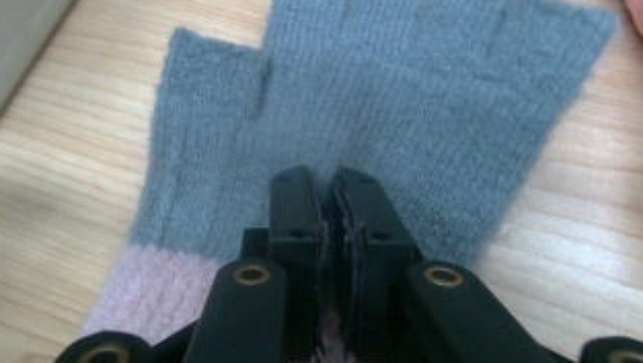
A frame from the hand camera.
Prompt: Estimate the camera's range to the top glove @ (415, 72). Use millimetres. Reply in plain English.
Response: Somewhere near 107 millimetres.

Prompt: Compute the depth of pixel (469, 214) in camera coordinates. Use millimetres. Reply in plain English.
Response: Somewhere near 106 millimetres.

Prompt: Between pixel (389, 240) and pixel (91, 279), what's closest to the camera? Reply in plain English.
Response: Pixel (389, 240) sits closer.

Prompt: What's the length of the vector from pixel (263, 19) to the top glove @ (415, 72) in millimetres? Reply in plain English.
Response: Approximately 102 millimetres.

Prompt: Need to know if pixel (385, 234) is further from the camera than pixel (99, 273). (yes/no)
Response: no

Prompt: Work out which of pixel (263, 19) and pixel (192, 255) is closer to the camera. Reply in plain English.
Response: It looks like pixel (192, 255) is nearer.

